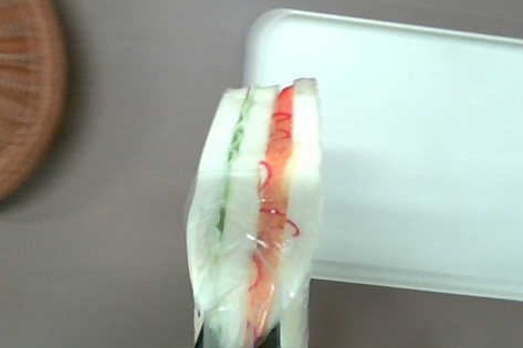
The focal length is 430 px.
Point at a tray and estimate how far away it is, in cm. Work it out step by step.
Position in the image: (450, 164)
Endpoints: (412, 288), (445, 30)
Size in the image = sqrt((445 - 412)**2 + (288 - 30)**2) = 260 px
Physical size ~ 26.9 cm
Depth = focal length * physical size / size in the image = 430 * 26.9 / 260 = 44.5 cm
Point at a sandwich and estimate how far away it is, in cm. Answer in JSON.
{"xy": [258, 209], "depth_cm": 14.7}
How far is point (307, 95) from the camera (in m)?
0.203
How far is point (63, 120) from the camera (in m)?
0.432
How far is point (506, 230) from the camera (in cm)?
45.5
